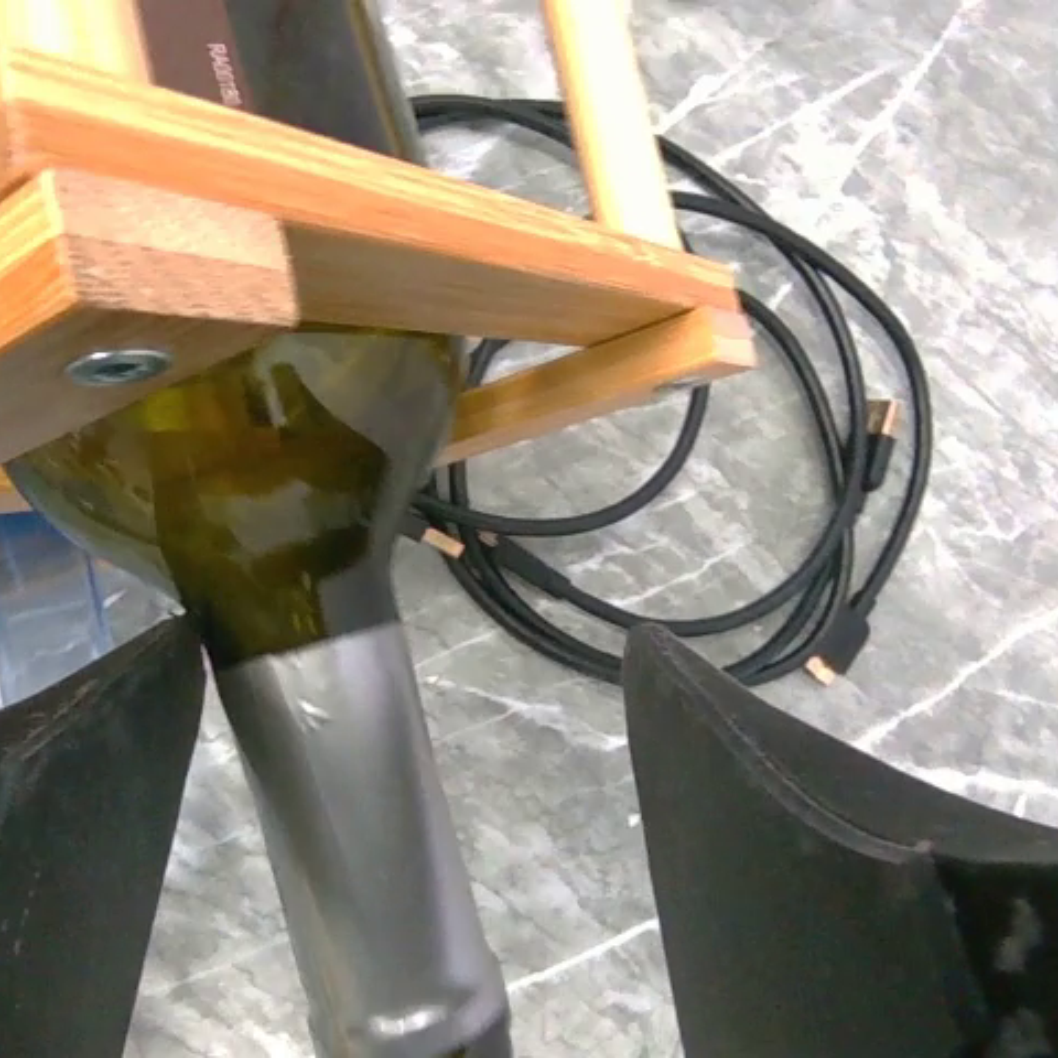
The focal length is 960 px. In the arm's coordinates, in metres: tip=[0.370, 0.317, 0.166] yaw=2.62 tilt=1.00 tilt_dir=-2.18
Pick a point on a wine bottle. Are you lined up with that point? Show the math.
Wine bottle: at (239, 486)
Spot straight below the gripper: (410, 644)
Error right in the picture ≈ -0.026 m
Error up in the picture ≈ 0.021 m
Picture right, in the arm's axes = (cos(yaw), sin(yaw)) = (cos(2.62), sin(2.62)) = (-0.867, 0.498)
Picture up, in the arm's axes = (-sin(yaw), cos(yaw)) = (-0.498, -0.867)
Move = error right × picture right + error up × picture up = -0.026 × (-0.867, 0.498) + 0.021 × (-0.498, -0.867) = (0.012, -0.031) m
New position = tip + move = (0.370, 0.317) + (0.012, -0.031) = (0.382, 0.286) m
Distance to move = √(0.012² + (-0.031)²) = 0.033 m
Lined up (within 0.02 m)? 0.033 ≥ 0.02, so no
